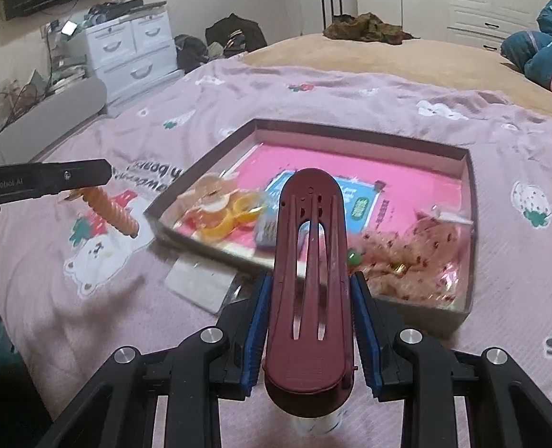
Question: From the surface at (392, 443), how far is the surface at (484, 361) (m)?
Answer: About 0.124 m, straight-line.

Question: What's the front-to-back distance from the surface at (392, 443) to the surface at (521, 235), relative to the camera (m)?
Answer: The surface at (521, 235) sits 0.086 m further back.

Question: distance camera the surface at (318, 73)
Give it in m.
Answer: It's about 0.641 m away.

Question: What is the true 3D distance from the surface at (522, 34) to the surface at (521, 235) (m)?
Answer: My estimate is 1.202 m.

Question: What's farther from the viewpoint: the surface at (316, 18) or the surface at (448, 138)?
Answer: I'd go with the surface at (316, 18).

